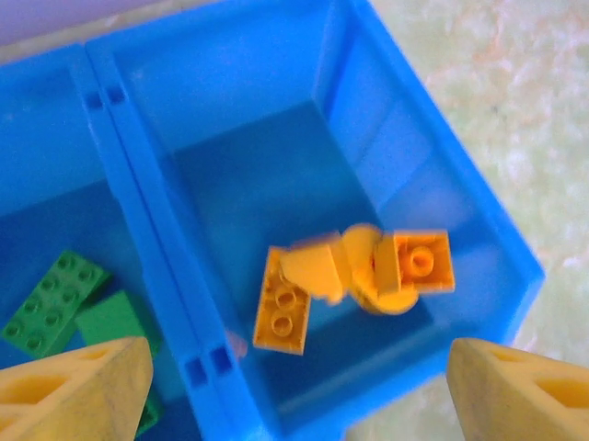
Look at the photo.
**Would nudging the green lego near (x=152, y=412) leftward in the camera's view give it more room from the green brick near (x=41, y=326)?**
no

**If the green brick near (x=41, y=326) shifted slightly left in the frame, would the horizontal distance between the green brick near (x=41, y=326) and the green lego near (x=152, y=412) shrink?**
no

